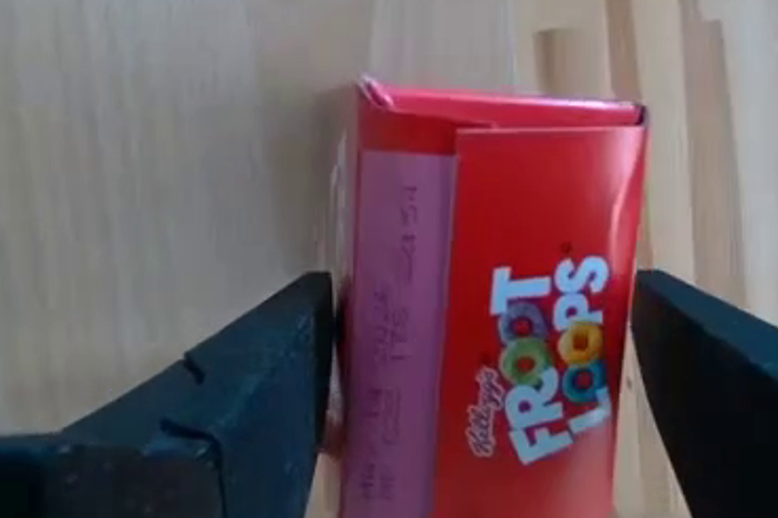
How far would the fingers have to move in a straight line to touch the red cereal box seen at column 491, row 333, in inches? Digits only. 0.7
